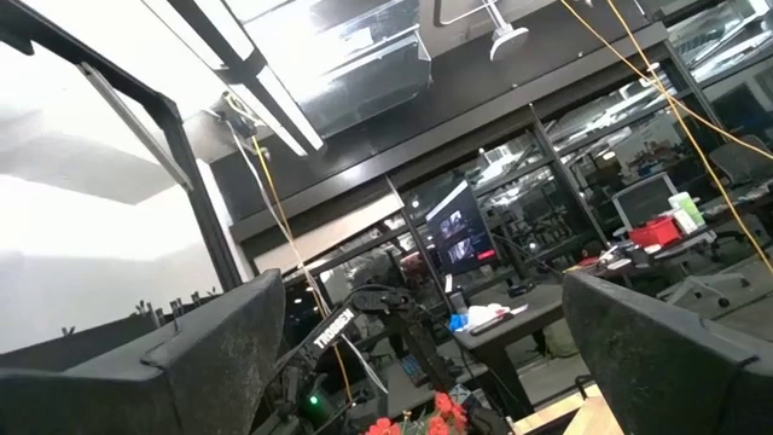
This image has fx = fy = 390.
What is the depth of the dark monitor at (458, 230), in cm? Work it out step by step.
True size ≈ 30.9 cm
Opposite edges: (446, 196), (472, 268)
Size in the image = √((472 - 446)² + (268 - 196)²) = 77 px
Depth = focal length × true size / size in the image = 390 × 30.9 / 77 = 156.5 cm
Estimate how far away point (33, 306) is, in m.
2.285
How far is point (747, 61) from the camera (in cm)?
351.5
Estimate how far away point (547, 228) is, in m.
3.569
